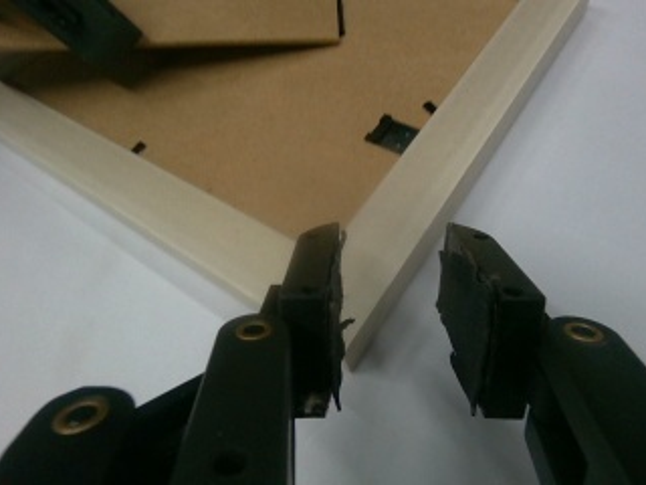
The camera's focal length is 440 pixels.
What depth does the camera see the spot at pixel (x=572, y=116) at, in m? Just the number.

0.172

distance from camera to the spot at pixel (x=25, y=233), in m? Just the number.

0.192

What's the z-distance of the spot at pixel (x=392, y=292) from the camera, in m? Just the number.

0.123

